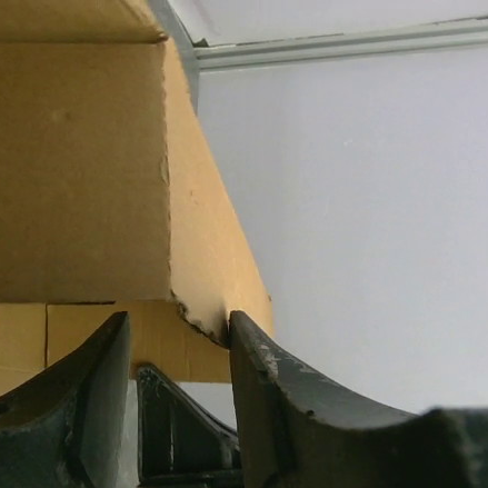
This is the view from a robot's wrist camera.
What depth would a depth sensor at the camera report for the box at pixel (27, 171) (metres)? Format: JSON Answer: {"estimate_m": 0.088}
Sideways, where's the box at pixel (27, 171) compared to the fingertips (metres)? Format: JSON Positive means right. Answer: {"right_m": -0.029}
